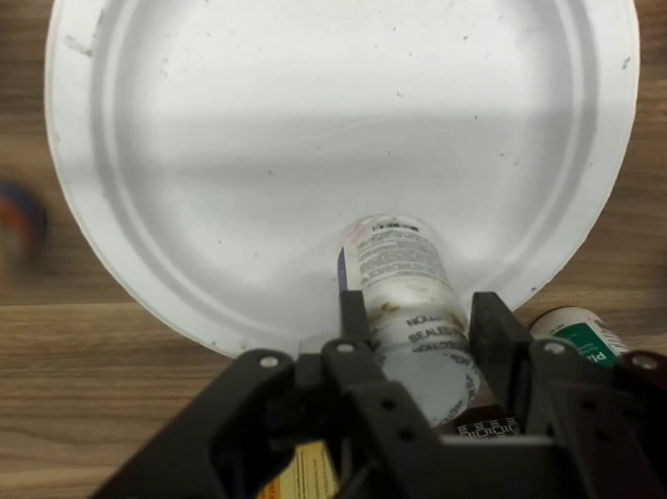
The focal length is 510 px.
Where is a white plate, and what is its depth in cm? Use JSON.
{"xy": [264, 119], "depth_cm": 20.5}
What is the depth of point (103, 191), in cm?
19.4
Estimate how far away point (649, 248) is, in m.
0.25
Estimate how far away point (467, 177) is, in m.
0.22
